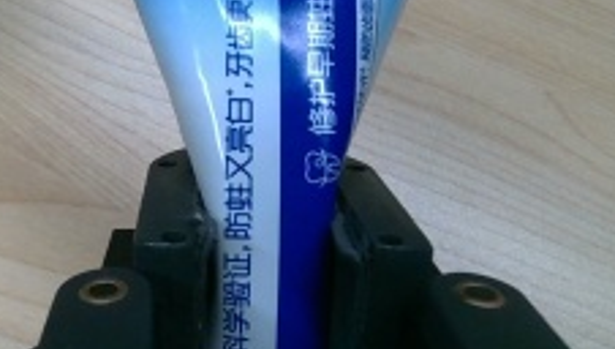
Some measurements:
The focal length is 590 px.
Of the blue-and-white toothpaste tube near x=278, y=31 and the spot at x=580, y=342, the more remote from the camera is the spot at x=580, y=342.
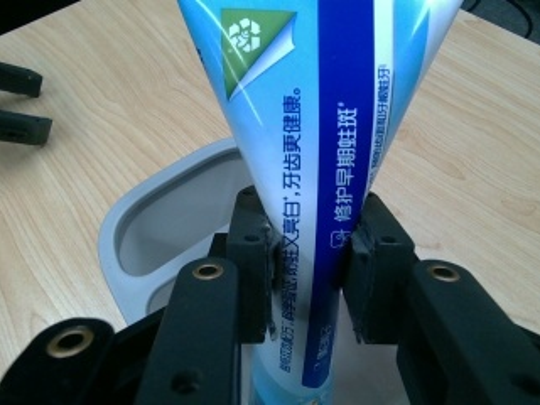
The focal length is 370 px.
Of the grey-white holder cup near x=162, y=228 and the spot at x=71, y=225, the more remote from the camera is the spot at x=71, y=225.
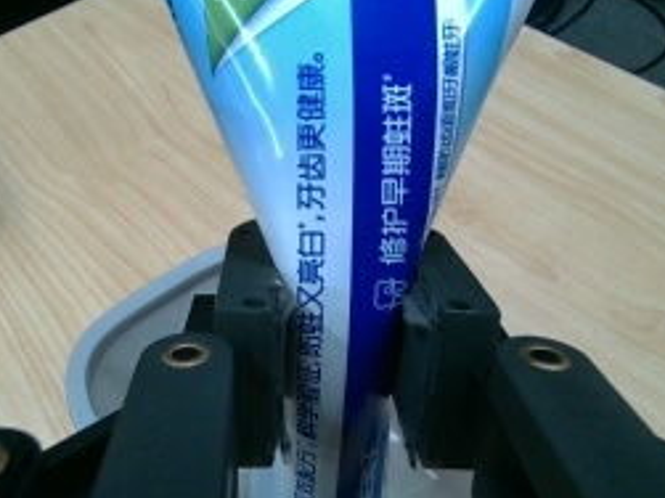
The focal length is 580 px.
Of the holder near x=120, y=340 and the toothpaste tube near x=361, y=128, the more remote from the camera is the holder.
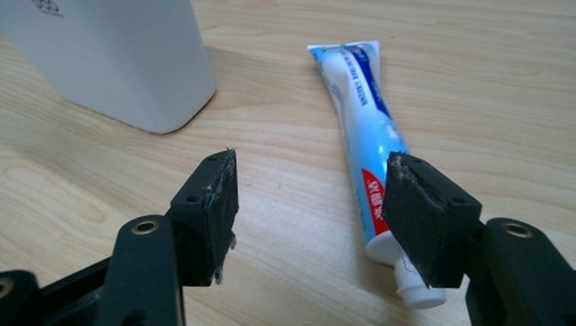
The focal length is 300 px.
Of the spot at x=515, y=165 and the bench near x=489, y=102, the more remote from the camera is the bench near x=489, y=102.
